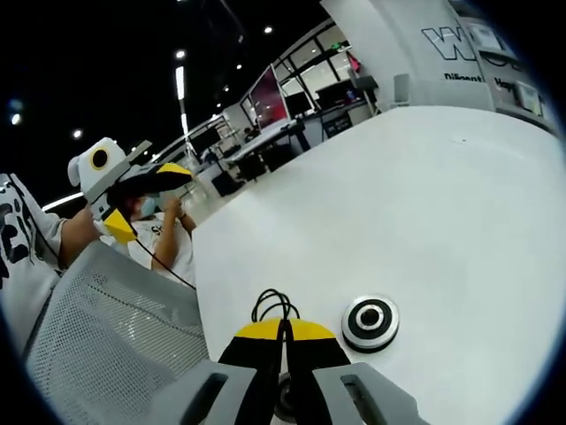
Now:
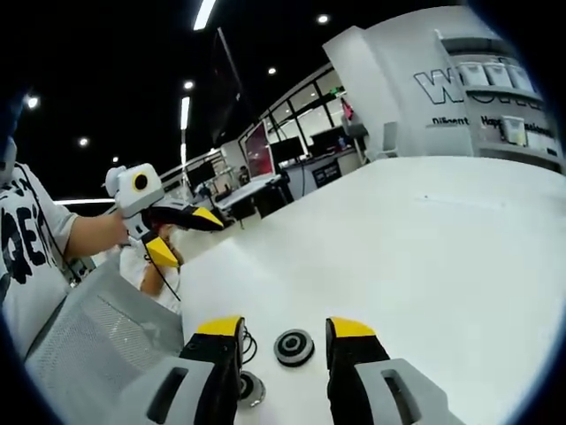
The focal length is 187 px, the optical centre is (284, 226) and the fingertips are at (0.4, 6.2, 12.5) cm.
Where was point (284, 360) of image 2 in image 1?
[358, 344]
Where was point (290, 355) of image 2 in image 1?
[368, 336]
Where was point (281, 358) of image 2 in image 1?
[354, 340]
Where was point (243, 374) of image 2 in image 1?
[287, 378]
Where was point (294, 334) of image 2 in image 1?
[373, 303]
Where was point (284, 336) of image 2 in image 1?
[356, 307]
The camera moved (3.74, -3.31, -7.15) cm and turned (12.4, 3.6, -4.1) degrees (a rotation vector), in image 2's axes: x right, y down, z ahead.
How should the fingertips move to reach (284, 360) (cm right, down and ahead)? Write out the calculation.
Match in image 1: (358, 344)
Lens distortion: too large to triangulate
Depth by eye ≈ 15.3 cm
Right of the camera ≈ 0.0 cm
Down from the camera ≈ 13.5 cm
From the fingertips = (right, down, depth) - fingertips = (0.0, 13.5, 15.3) - (0.4, 6.2, 12.5) = (-0.4, 7.3, 2.8) cm
Between the fingers? no
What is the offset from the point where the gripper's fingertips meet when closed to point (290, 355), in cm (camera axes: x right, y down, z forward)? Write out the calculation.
Match in image 1: (368, 336)
Lens distortion: too large to triangulate
Depth by eye ≈ 15.5 cm
Right of the camera ≈ 0.6 cm
Down from the camera ≈ 12.9 cm
From the fingertips = (right, down, depth) - fingertips = (0.6, 12.9, 15.5) - (0.4, 6.2, 12.5) = (0.2, 6.7, 3.0) cm
Between the fingers? no
